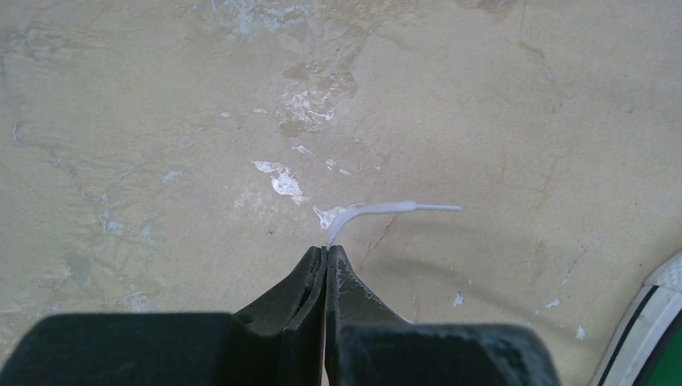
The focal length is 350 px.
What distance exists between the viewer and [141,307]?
20.9cm

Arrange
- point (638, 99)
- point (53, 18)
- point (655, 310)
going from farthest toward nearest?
1. point (53, 18)
2. point (638, 99)
3. point (655, 310)

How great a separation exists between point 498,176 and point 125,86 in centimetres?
24.6

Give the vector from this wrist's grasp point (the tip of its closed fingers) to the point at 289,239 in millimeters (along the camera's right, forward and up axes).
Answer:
(-27, 61, -1)

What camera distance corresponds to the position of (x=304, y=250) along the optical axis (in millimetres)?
208

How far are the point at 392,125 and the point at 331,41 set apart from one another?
6.9 centimetres

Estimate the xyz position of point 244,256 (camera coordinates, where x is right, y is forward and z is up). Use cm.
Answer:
(-6.2, 20.9, -3.7)

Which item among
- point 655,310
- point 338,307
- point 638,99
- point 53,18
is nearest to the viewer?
point 338,307

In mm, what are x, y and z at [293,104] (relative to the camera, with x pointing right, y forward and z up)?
(-34, 219, 58)

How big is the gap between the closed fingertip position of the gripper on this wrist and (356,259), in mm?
61

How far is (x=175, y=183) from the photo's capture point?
0.217 metres

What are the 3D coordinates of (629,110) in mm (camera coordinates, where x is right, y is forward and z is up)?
(173, 208, 52)

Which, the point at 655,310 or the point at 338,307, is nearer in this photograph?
the point at 338,307

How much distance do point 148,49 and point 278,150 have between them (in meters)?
0.115

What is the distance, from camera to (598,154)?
206mm

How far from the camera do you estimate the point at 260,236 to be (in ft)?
0.690

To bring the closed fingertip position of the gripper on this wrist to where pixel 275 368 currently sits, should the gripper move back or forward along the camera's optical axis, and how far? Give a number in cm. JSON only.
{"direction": "back", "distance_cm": 10.0}

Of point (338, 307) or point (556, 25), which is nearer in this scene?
point (338, 307)

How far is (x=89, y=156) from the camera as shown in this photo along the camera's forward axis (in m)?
0.222

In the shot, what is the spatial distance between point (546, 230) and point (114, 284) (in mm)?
263

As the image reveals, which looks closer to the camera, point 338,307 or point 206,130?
point 338,307

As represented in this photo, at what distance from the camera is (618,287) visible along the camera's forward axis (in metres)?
0.197

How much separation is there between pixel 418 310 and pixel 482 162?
96 mm

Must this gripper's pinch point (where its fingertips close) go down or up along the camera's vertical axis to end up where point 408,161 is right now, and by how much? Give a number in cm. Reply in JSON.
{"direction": "up", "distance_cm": 4.6}

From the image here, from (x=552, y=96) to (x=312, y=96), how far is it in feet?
0.490

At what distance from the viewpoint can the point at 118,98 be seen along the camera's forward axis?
22.6cm

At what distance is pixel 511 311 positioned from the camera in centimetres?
19.8
